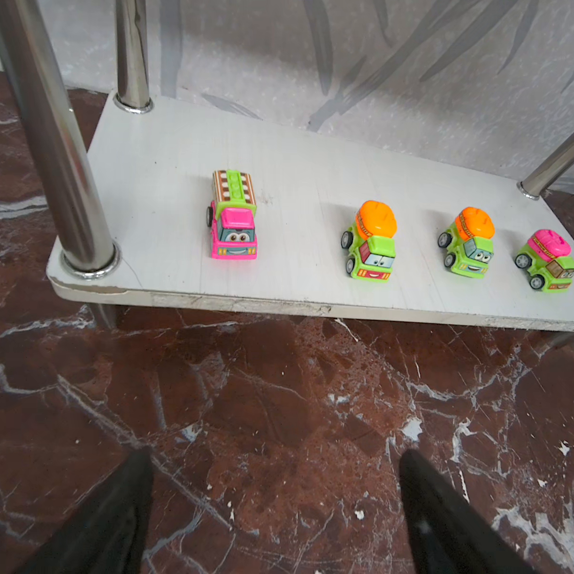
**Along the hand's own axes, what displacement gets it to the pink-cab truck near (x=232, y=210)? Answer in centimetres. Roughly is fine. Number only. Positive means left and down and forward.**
[3, -4, 14]

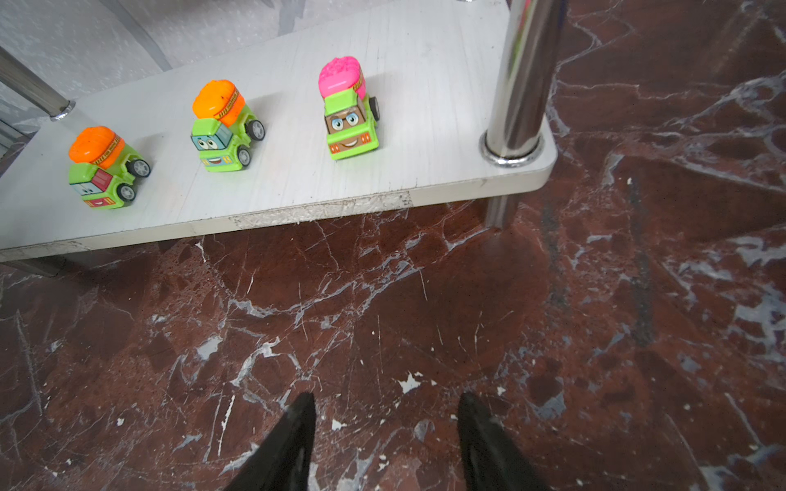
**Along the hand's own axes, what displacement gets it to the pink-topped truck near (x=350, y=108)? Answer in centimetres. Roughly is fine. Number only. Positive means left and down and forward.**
[1, -8, 10]

